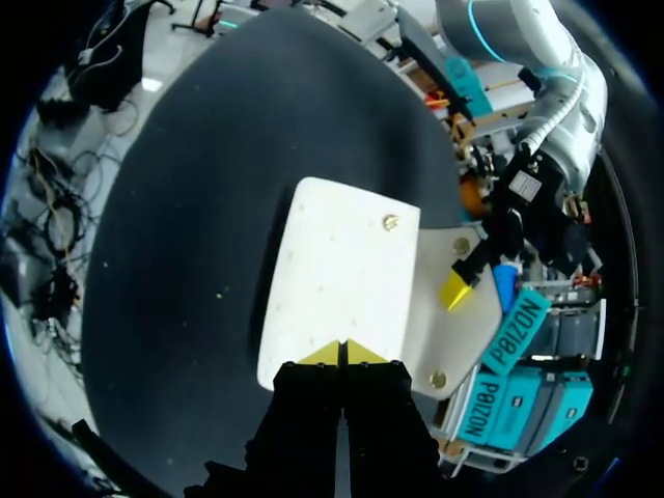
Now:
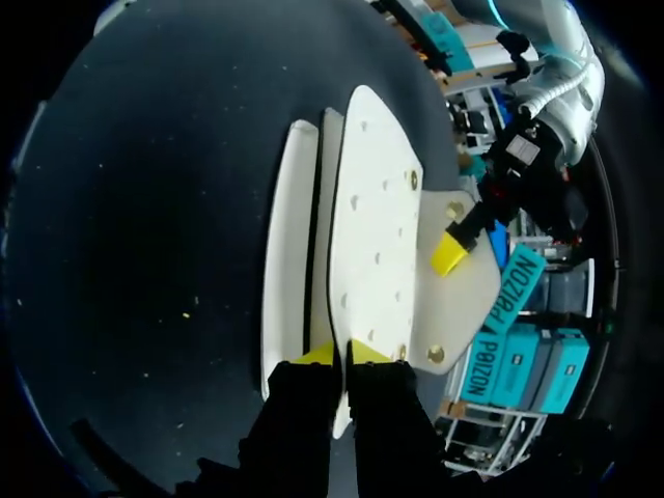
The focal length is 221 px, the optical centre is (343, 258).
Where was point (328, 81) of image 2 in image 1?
[325, 153]
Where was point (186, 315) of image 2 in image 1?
[217, 296]
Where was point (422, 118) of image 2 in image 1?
[419, 172]
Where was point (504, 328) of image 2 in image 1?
[506, 370]
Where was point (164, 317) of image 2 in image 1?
[204, 295]
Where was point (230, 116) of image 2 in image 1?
[254, 186]
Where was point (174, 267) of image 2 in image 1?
[216, 269]
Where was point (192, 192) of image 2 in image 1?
[230, 231]
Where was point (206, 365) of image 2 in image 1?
[222, 328]
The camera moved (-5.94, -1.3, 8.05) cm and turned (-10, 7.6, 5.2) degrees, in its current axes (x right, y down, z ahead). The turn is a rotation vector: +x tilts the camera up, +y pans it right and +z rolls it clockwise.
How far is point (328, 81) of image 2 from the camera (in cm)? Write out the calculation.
In image 1: (325, 153)
Lens distortion: too large to triangulate
Depth by eye ≈ 16.3 cm
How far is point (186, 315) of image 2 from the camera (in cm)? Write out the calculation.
In image 1: (217, 296)
Lens distortion: too large to triangulate
Depth by eye ≈ 9.3 cm
